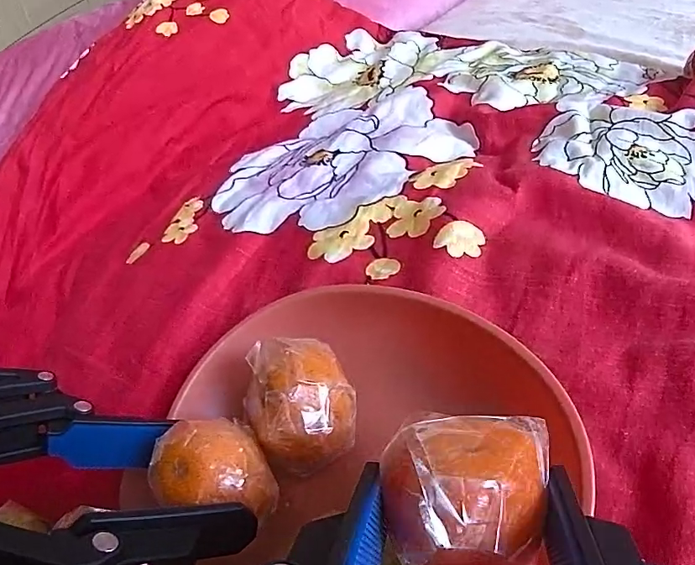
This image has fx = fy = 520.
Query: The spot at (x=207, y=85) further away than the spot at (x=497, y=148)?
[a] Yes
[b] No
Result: a
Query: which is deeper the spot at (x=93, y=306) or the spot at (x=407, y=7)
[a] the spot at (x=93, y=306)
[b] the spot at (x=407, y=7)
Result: b
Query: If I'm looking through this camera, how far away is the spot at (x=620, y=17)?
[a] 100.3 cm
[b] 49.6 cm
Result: b
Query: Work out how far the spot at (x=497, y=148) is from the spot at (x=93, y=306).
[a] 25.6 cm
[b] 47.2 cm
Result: a
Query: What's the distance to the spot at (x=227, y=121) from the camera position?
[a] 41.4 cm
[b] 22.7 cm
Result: a
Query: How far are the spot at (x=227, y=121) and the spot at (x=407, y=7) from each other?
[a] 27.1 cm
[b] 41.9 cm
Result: a
